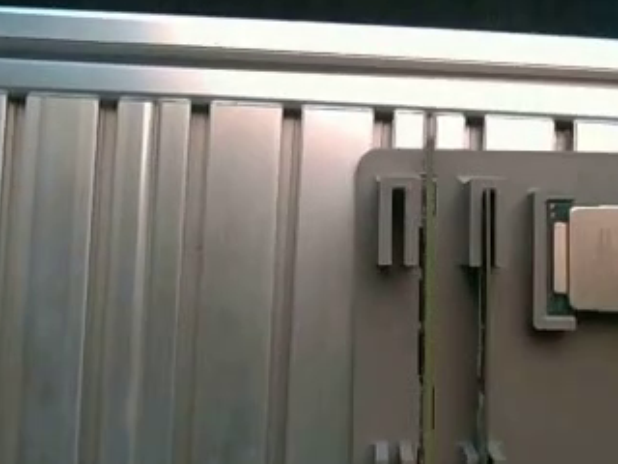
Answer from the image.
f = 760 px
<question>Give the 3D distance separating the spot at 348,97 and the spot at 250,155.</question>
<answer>5.0 cm.</answer>
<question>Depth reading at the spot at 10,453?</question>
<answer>33.6 cm.</answer>
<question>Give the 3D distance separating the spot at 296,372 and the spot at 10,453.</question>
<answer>12.5 cm.</answer>
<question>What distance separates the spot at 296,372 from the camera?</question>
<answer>32.7 cm.</answer>
